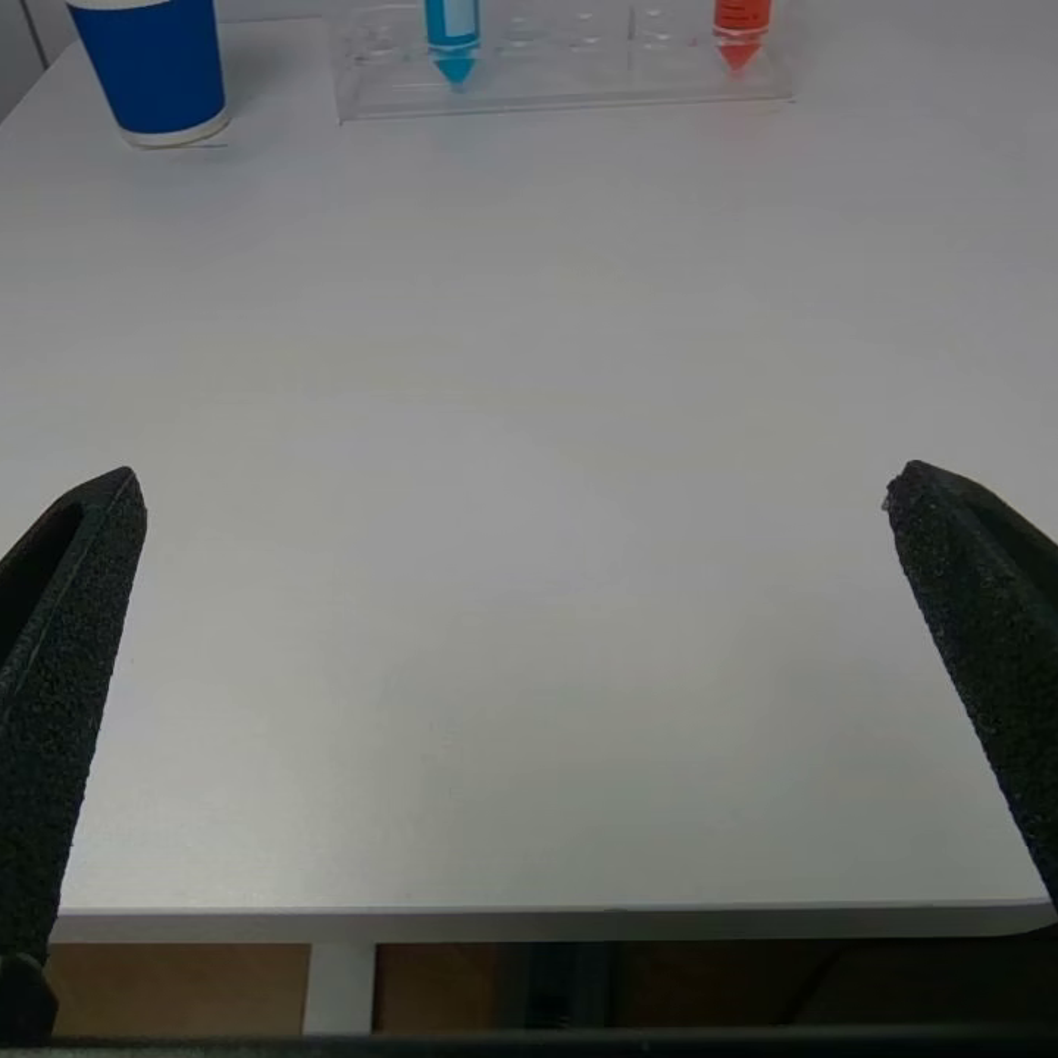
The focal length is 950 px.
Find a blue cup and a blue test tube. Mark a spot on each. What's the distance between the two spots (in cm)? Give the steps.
Blue cup: at (140, 75), depth ≈ 47.4 cm
Blue test tube: at (453, 53), depth ≈ 50.9 cm
Gap in the image plane ≈ 16.0 cm
Depth gap = 50.9 − 47.4 = 3.5 cm
Distance = √(gap in the image plane² + depth gap²) = √(16.0² + 3.5²) = 16.4 cm
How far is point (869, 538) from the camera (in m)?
0.29
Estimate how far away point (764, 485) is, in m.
0.30
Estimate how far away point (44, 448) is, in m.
0.34
